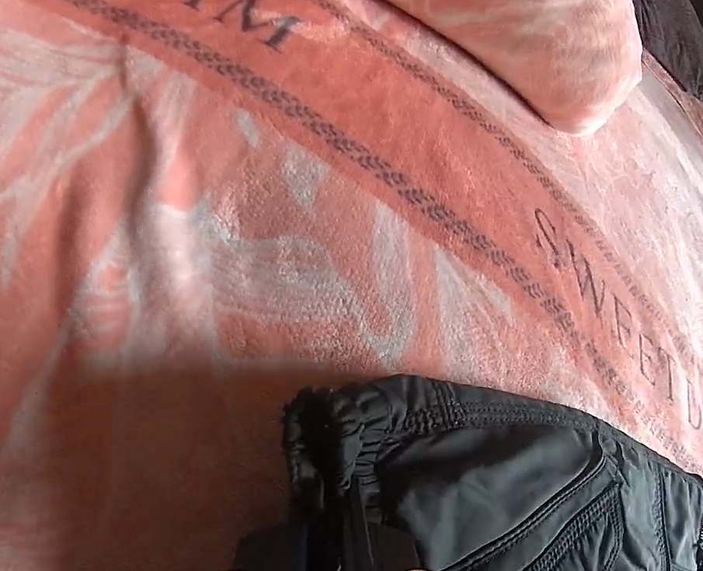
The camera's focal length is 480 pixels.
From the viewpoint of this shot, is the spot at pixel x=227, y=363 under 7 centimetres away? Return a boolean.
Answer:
false
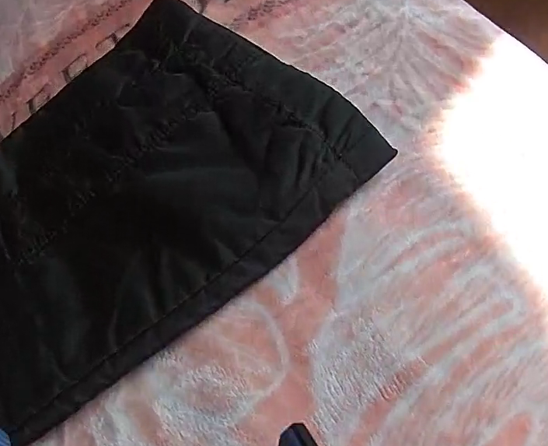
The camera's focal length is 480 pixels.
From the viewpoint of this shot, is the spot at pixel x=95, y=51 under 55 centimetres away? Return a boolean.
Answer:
true
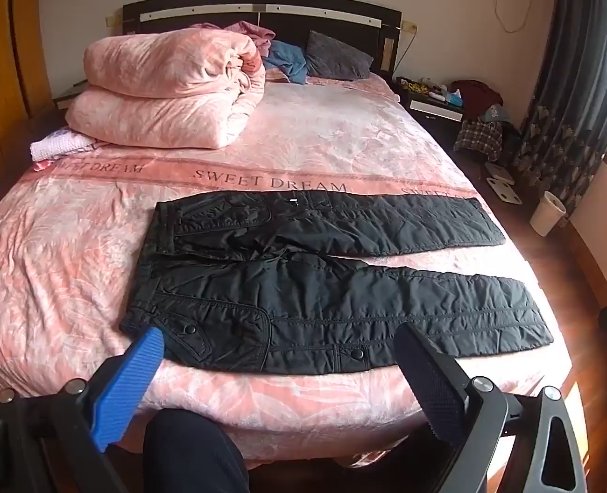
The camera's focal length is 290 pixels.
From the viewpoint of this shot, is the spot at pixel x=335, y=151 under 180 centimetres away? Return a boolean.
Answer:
true
